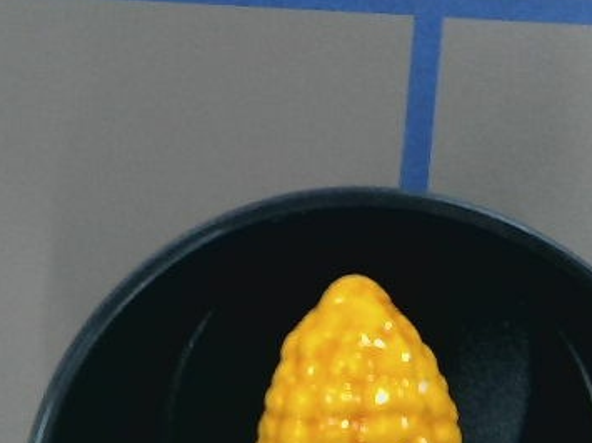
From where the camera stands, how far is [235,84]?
279mm

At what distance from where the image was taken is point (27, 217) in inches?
11.40

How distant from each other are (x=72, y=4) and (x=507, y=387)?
8.26 inches

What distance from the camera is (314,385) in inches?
6.61

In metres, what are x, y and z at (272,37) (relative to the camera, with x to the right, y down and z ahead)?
(-0.008, -0.067, 0.277)

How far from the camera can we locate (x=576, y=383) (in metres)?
0.26

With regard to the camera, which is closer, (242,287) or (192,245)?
(192,245)

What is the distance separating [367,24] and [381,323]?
0.14 meters

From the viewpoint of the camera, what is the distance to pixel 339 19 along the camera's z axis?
274 millimetres

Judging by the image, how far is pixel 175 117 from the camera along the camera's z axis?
0.28 meters

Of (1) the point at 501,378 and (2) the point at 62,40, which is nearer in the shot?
(1) the point at 501,378

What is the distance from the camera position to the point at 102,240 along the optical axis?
0.935ft

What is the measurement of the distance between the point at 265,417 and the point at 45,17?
189 millimetres

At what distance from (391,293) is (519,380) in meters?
0.05

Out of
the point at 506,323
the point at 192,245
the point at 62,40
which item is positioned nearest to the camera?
the point at 192,245

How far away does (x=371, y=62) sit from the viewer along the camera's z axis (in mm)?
272

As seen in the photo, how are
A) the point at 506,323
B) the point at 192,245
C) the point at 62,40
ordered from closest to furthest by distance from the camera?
the point at 192,245 < the point at 506,323 < the point at 62,40

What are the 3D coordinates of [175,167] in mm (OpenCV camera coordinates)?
(-44, -20, 282)

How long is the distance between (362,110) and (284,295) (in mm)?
71

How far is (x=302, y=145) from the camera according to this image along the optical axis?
0.28 meters

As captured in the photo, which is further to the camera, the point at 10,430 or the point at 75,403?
the point at 10,430

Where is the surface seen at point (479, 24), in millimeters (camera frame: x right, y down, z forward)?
(64, -69, 267)

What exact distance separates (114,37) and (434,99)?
0.12 meters
